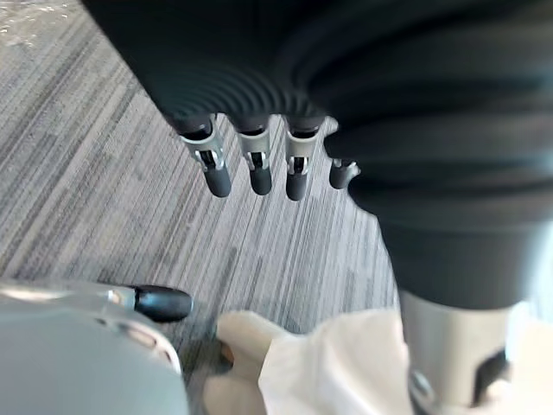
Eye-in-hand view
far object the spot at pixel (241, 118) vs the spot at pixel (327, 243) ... The spot at pixel (327, 243).
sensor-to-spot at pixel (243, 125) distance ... 124 millimetres.
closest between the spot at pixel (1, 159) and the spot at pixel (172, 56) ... The spot at pixel (172, 56).
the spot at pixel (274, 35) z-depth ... 57 millimetres.
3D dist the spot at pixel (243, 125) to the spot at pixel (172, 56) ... 58 millimetres.
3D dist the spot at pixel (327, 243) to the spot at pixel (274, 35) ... 676 millimetres.
